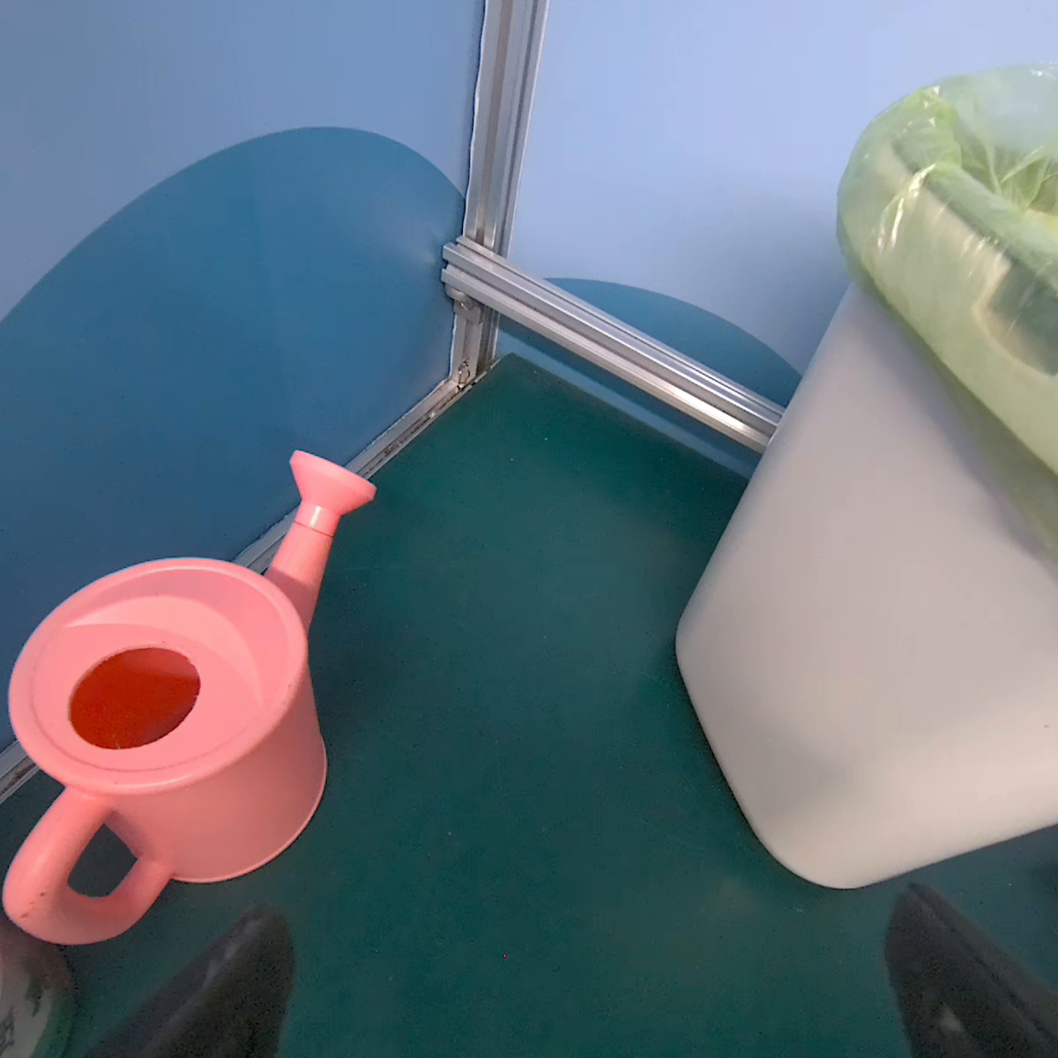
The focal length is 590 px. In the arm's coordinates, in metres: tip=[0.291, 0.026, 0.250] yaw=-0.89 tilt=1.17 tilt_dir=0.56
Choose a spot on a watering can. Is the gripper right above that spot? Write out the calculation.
Watering can: pixel (223, 788)
Spot straight below the gripper: (431, 1035)
Offset right in the picture: about -0.095 m
Offset up in the picture: about 0.063 m
Picture right, in the arm's axes = (cos(yaw), sin(yaw)) = (cos(-0.89), sin(-0.89)) = (0.629, -0.777)
Picture up, in the arm's axes = (-sin(yaw), cos(yaw)) = (0.777, 0.629)
Move = offset right * picture right + offset up * picture up = -0.095 * (0.629, -0.777) + 0.063 * (0.777, 0.629) = (-0.011, 0.113) m
New position = tip + move = (0.291, 0.026) + (-0.011, 0.113) = (0.280, 0.139) m
Length of the move = sqrt((-0.011)^2 + 0.113^2) = 0.114 m
Lined up (within 0.02 m)? 0.114 >= 0.02, so no
